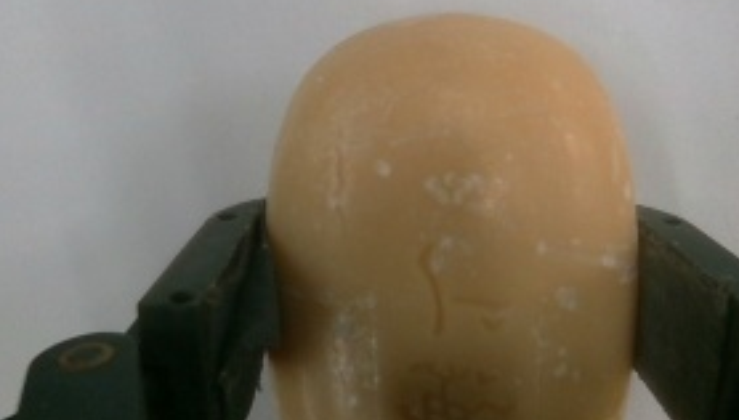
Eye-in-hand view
Is the spot at pixel 25,213 nearer the camera than the spot at pixel 291,243 is?
(A) No
(B) Yes
A
How far is the spot at pixel 25,213 away from the spot at pixel 144,139?
(A) 9.8 cm
(B) 5.8 cm
(C) 3.4 cm
C
Depth to the spot at pixel 344,89, please.
(A) 3.9 cm
(B) 7.4 cm
B
From the camera, how far is the spot at pixel 144,139?
(A) 80.2 cm
(B) 43.1 cm
(C) 23.2 cm
(D) 12.4 cm
D
From the camera, how far is the spot at pixel 676,158?
(A) 11.4 cm
(B) 7.7 cm
A
